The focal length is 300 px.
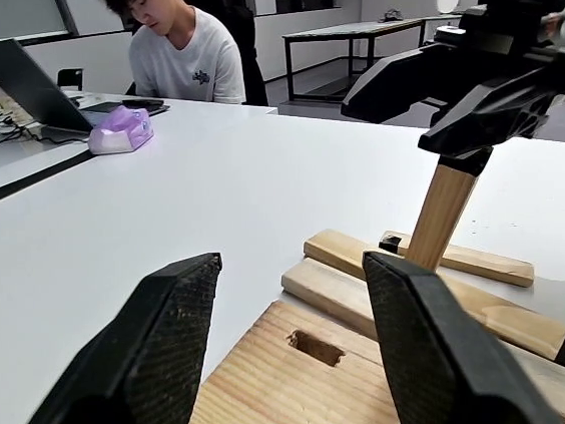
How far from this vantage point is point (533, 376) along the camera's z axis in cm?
17.8

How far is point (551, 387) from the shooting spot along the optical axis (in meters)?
0.170

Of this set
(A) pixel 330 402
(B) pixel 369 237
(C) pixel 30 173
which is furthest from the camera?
(C) pixel 30 173

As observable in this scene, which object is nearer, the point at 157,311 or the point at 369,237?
the point at 157,311

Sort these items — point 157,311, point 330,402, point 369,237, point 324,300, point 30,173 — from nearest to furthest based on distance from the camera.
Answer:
point 157,311, point 330,402, point 324,300, point 369,237, point 30,173

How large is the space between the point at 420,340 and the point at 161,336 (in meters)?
0.053

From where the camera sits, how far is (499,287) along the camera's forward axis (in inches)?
10.10

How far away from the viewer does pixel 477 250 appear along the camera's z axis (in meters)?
0.297

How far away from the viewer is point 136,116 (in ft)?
2.176

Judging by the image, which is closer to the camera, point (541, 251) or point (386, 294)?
point (386, 294)

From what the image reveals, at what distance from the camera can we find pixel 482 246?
30.0 cm

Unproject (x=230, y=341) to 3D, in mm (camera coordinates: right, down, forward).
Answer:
(-41, 103, 233)

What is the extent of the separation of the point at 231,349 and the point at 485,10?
27.5 centimetres

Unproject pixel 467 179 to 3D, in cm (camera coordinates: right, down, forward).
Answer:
(11.3, -1.9, 18.8)

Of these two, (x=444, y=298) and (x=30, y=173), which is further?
(x=30, y=173)

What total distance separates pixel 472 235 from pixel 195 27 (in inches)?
41.23

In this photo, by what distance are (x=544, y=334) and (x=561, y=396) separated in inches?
1.93

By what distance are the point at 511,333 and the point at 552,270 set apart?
10.3cm

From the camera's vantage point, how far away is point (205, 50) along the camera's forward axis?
1.038 meters

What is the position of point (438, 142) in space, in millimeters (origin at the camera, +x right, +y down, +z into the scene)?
(67, -30, 135)

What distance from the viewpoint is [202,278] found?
84mm

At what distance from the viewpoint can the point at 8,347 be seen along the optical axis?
0.246 metres

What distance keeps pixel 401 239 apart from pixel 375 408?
0.576 feet
